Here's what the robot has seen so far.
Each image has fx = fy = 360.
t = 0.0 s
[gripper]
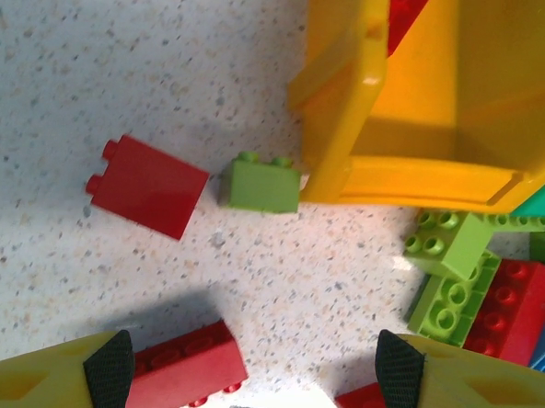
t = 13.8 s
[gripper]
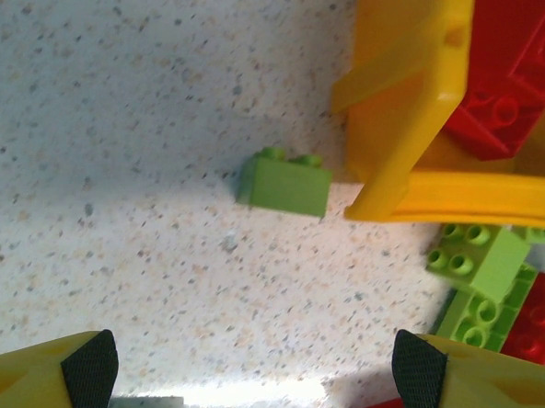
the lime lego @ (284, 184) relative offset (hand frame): 1.1 cm to the right, 2.2 cm up and 6.4 cm forward
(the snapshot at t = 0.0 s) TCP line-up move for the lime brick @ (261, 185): 0.2 cm to the right and 1.5 cm up
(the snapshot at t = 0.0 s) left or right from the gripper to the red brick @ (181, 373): left
